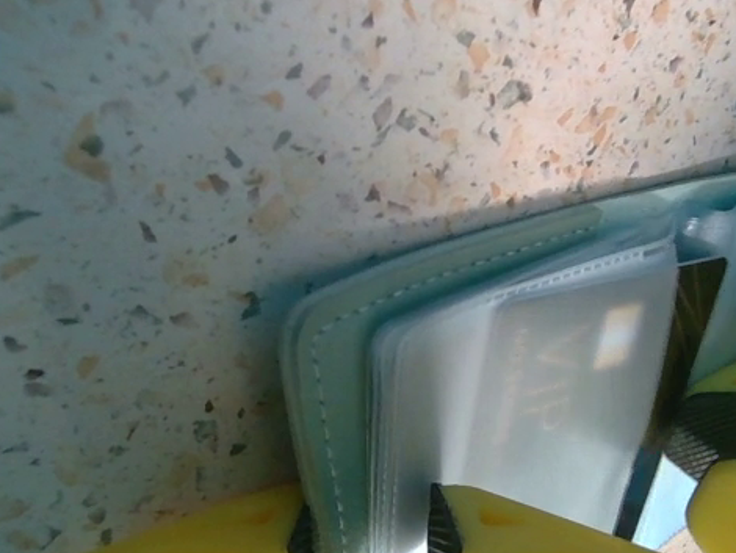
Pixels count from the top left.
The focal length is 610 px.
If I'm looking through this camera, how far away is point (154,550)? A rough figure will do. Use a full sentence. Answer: Point (154,550) appears at a camera distance of 67 mm.
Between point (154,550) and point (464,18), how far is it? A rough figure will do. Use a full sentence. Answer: The distance from point (464,18) to point (154,550) is 71 mm.
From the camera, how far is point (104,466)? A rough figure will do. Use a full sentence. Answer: By my estimate, point (104,466) is 72 mm from the camera.
